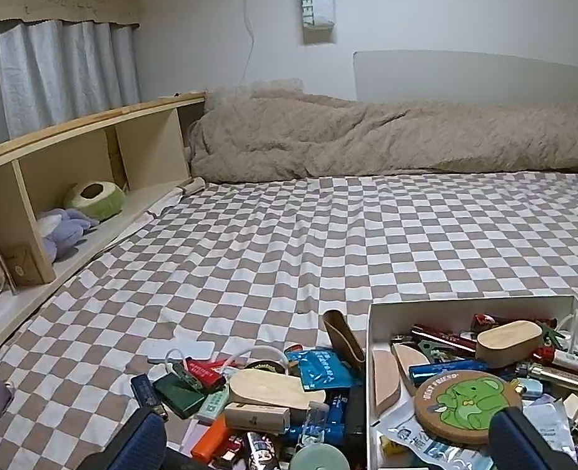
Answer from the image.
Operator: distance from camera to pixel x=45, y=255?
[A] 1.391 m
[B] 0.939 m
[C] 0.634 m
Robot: C
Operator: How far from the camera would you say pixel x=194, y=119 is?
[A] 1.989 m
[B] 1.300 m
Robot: B
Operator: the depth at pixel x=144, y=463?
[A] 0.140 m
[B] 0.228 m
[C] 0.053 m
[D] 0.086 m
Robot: D
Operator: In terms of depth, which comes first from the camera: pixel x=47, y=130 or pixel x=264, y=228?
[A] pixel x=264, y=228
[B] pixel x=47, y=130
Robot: B
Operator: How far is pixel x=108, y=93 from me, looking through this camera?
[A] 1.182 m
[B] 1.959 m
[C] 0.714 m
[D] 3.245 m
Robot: A
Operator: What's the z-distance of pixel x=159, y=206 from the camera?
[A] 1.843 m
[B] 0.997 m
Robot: B
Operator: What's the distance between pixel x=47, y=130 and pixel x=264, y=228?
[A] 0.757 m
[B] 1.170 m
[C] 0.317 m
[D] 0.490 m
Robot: D
